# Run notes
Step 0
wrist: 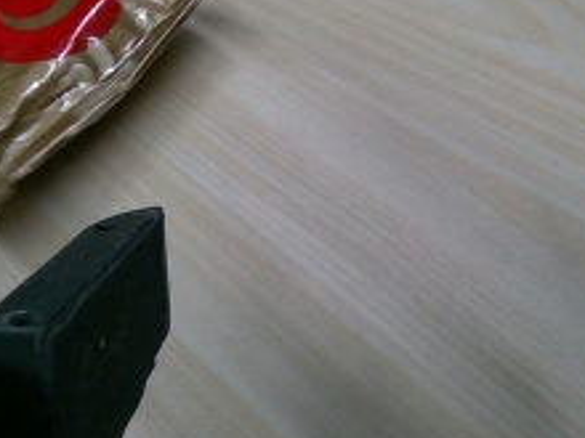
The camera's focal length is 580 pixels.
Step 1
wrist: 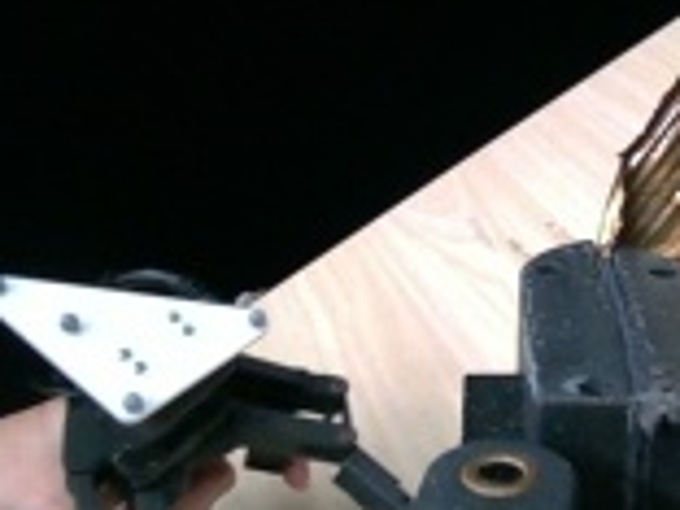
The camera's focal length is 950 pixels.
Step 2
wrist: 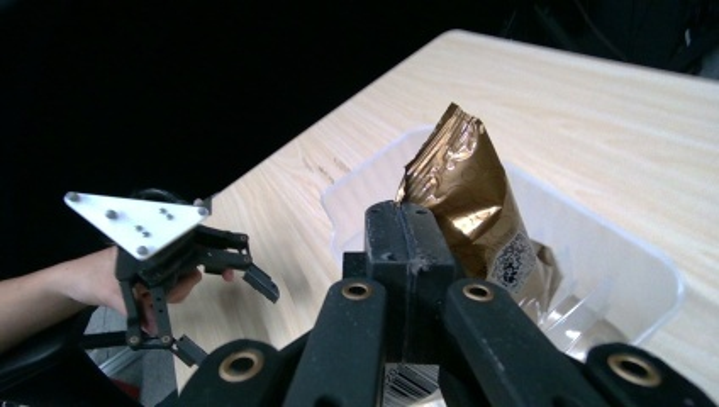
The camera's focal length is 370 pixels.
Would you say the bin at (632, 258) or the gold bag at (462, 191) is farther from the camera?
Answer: The bin.
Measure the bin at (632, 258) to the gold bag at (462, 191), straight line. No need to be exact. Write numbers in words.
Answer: One hundred fifty-six millimetres.
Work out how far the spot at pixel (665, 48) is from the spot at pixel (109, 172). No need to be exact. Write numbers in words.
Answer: One thousand three hundred seventy-four millimetres.
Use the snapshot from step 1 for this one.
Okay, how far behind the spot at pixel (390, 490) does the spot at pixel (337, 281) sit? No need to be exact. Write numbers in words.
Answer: Two hundred thirty-two millimetres.
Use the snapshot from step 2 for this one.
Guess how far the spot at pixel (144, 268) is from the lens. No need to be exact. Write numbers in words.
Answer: Three hundred four millimetres.
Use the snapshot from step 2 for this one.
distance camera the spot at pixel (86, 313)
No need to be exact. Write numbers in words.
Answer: Four hundred twenty-two millimetres.
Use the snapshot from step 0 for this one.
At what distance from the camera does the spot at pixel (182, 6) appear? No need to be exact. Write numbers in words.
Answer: One hundred sixty-five millimetres.
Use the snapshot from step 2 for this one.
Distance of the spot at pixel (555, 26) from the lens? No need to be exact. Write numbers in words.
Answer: One thousand one hundred forty-three millimetres.
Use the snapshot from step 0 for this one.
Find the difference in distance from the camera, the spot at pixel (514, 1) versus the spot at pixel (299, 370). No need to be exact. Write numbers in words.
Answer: Thirty-nine millimetres.
